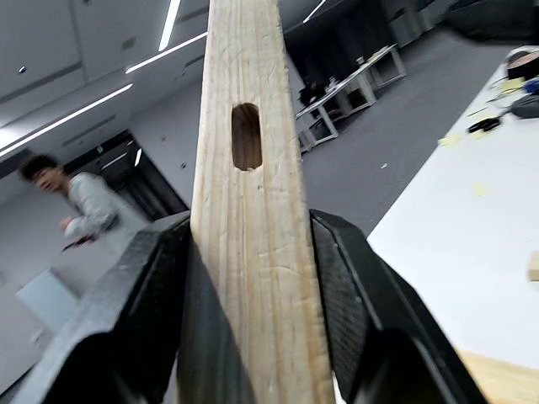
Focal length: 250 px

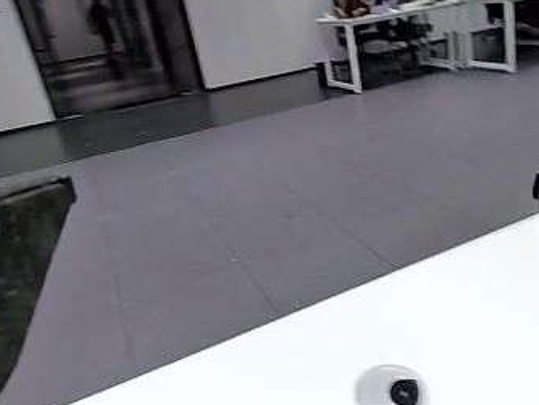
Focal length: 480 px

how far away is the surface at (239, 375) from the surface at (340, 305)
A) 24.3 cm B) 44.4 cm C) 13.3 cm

C) 13.3 cm

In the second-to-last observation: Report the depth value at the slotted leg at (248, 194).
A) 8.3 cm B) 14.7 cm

A) 8.3 cm

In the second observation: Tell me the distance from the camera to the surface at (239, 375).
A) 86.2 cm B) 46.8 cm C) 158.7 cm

B) 46.8 cm

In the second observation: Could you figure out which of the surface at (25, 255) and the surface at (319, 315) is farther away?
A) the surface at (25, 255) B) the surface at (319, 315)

B) the surface at (319, 315)

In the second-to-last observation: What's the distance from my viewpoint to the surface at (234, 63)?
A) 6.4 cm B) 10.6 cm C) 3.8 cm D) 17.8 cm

B) 10.6 cm

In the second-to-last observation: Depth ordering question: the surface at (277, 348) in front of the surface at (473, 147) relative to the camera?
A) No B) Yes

B) Yes

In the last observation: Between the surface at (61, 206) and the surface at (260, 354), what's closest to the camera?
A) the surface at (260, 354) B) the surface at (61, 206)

B) the surface at (61, 206)

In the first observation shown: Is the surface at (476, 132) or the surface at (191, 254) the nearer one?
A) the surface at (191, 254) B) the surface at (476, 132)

A) the surface at (191, 254)

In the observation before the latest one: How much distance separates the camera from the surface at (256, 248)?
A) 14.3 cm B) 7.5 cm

B) 7.5 cm

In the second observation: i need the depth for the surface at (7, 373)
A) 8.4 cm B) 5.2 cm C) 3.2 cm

A) 8.4 cm

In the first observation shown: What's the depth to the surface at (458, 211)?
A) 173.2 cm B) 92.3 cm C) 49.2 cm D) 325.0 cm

C) 49.2 cm

